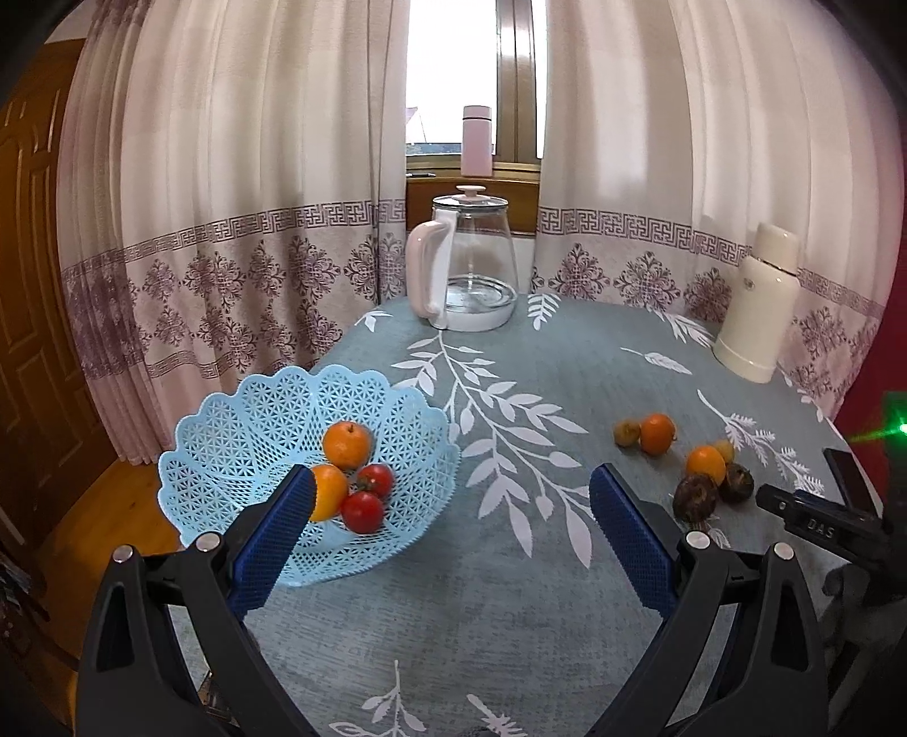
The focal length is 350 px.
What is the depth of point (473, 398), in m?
0.365
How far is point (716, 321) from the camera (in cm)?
61.1
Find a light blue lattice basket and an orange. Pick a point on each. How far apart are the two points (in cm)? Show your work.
Light blue lattice basket: at (234, 451), depth ≈ 24.6 cm
Orange: at (344, 444), depth ≈ 25.9 cm
Offset across the image ≈ 9.9 cm
Depth offset = 25.9 - 24.6 = 1.3 cm
Distance = √(offset across the image² + depth offset²) = √(9.9² + 1.3²) = 10.0 cm
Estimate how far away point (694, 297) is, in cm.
62.0
